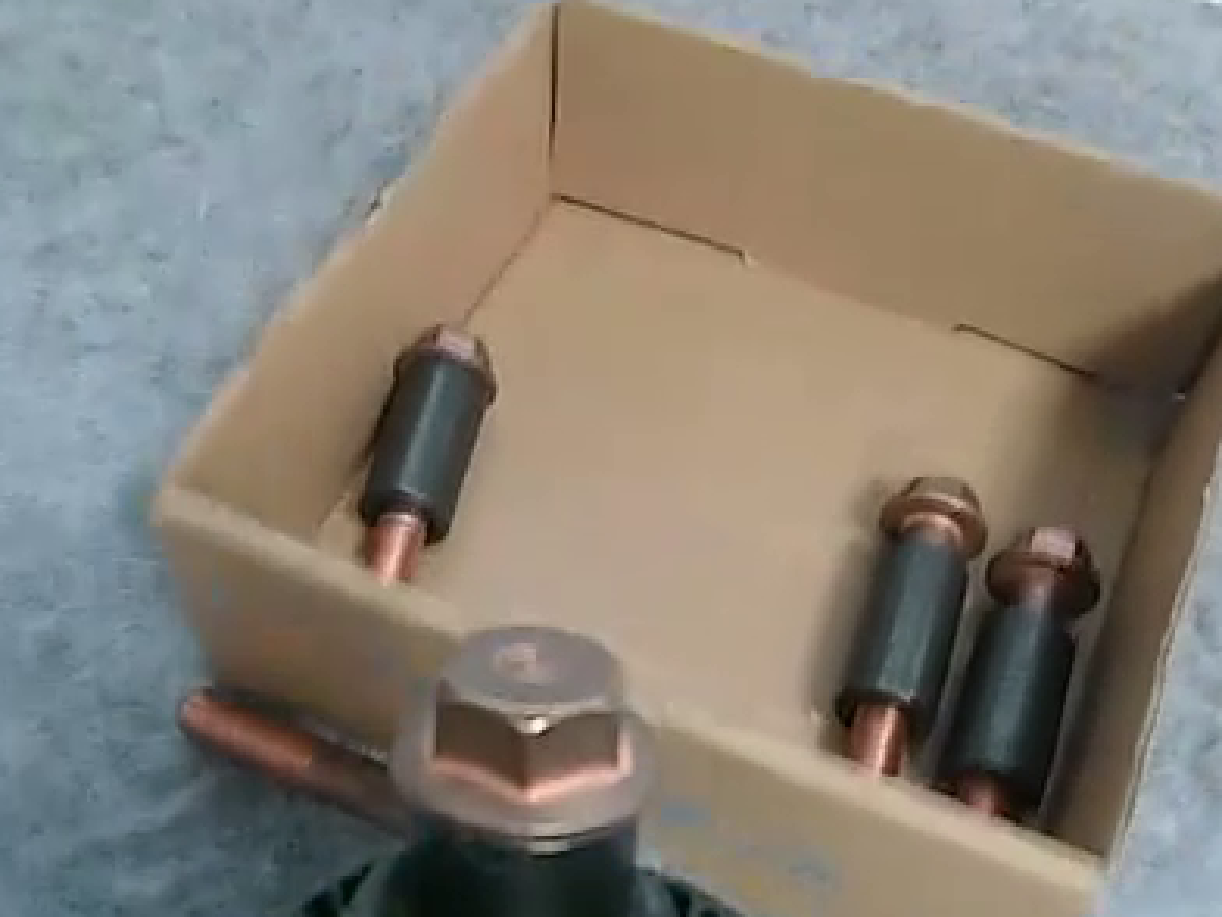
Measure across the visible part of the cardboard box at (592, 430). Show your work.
Real span ≈ 15.7 cm
Opposite edges: (271, 323), (1173, 624)
Span in pixels = √((1173 - 271)² + (624 - 323)²) = 951 px
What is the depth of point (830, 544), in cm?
28.1
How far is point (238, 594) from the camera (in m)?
0.227
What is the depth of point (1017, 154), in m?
0.276
